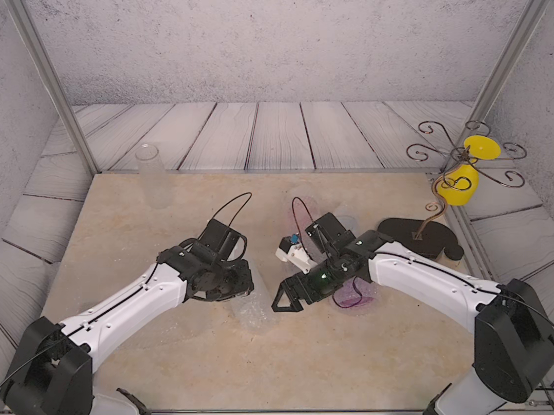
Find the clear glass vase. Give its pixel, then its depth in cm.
(155, 181), 118.8 cm
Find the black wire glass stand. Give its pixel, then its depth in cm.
(459, 166), 84.3 cm
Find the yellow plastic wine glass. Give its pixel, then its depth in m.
(457, 188), 0.747 m
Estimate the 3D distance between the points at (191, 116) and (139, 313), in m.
0.730
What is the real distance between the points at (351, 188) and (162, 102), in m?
0.641
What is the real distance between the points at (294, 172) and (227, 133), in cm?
26.6
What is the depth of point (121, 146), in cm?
120.1
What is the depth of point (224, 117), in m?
1.121
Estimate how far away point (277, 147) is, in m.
1.206
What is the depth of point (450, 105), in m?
1.088
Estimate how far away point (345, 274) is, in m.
0.665
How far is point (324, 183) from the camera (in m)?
1.223
